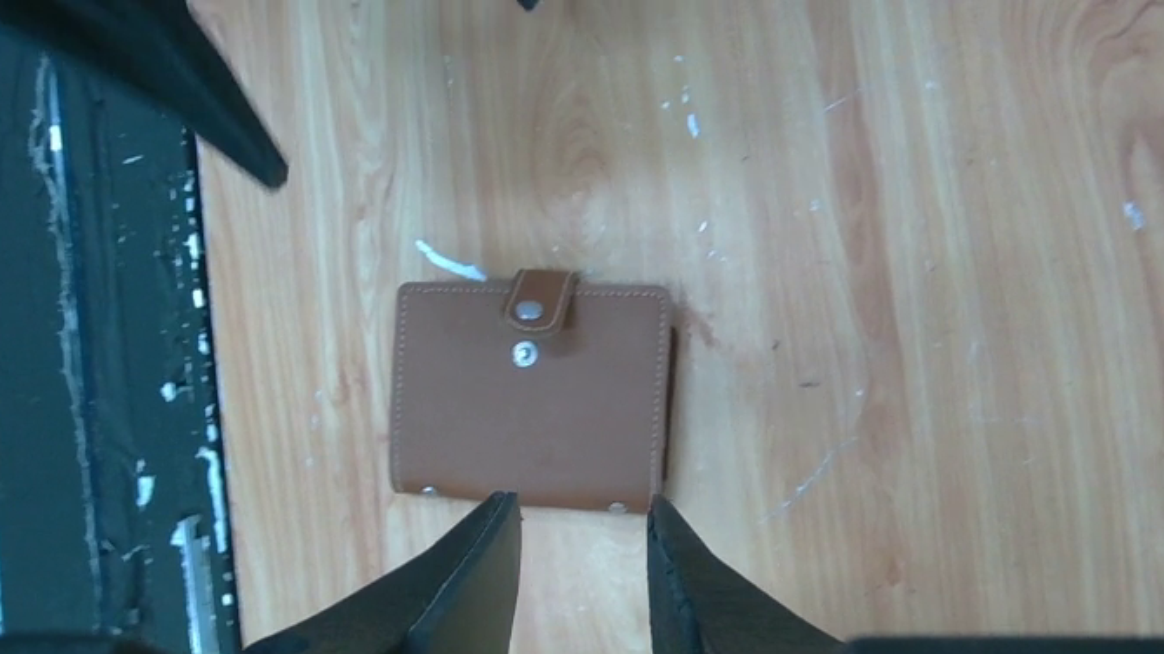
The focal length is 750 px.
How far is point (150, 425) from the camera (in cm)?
32.3
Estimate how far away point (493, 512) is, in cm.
13.2
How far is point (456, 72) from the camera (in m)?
0.30
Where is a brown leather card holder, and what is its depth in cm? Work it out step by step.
Location: (529, 407)
Edges: (394, 378), (667, 395)
Size in pixels = √((667 − 394)² + (395 − 378)²) = 274 px
True size ≈ 10.3 cm
Depth = focal length × true size ÷ size in pixels = 750 × 10.3 ÷ 274 = 28.2 cm
